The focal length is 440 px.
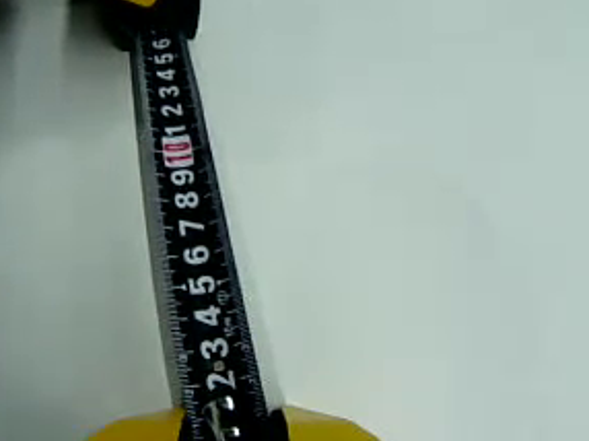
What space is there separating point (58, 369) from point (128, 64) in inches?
5.23

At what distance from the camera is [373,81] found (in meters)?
0.189

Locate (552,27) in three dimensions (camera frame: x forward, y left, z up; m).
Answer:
(0.235, -0.178, 0.122)

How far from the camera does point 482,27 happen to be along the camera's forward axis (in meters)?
0.219

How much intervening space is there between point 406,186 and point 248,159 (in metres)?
0.063

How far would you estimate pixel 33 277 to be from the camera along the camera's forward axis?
135 mm

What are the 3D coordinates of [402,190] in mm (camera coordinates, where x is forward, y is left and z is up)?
(168, -42, 11)

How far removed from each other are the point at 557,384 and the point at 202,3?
23.8cm

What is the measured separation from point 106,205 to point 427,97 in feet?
0.477

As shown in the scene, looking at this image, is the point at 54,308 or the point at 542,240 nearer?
the point at 54,308

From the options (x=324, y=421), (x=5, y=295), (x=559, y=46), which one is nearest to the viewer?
(x=324, y=421)

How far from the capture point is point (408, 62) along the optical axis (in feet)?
0.647

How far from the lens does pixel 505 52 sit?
0.700ft

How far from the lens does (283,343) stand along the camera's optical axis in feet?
0.456

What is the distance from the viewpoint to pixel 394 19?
0.689ft

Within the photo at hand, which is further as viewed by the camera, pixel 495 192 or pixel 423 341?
pixel 495 192

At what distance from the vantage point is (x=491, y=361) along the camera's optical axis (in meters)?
0.145

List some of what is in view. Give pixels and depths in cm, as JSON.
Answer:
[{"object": "blade", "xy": [190, 202], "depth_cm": 13.9}]
